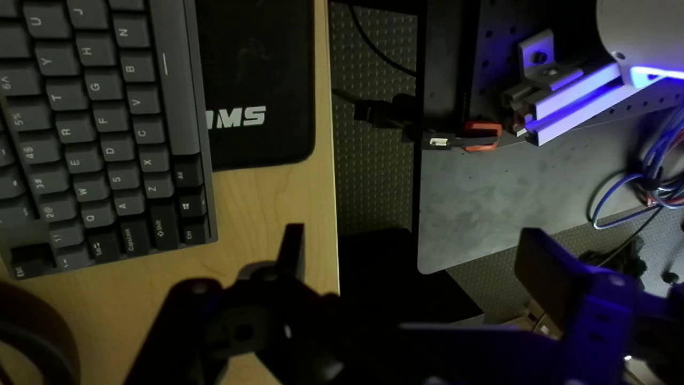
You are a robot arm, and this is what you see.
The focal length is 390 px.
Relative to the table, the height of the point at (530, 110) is 40 mm.
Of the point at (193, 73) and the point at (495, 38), the point at (495, 38) is lower.
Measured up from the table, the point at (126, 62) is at 24 mm.
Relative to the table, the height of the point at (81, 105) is 27 mm.
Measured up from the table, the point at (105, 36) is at 21 mm.
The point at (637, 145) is 0 mm above the table.
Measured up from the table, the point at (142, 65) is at 25 mm.
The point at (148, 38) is 22 mm above the table.
